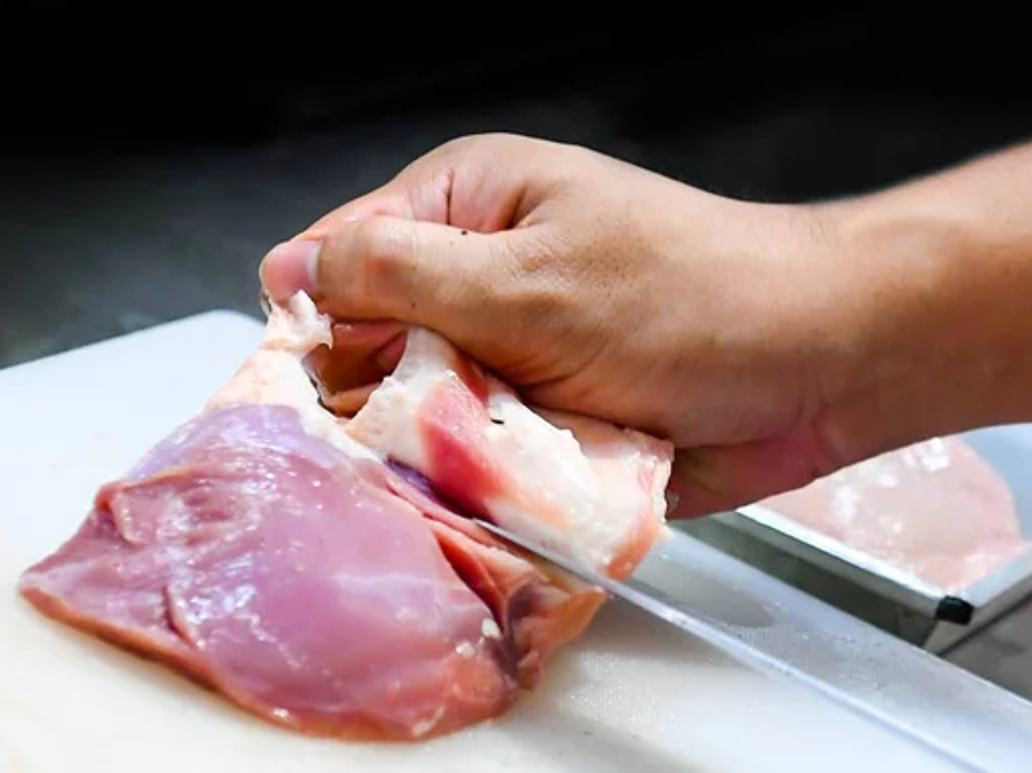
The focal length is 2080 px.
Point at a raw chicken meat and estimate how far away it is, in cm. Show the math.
Pixel: (358, 543)
Edges: (21, 585), (659, 512)
Apparent size = sqrt((659 - 21)^2 + (585 - 512)^2) = 642 px
Actual size ≈ 15.5 cm
Depth = focal length * actual size / apparent size = 2080 * 15.5 / 642 = 50.2 cm
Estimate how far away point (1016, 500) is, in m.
0.71
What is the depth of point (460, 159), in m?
0.57
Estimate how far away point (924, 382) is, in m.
0.55
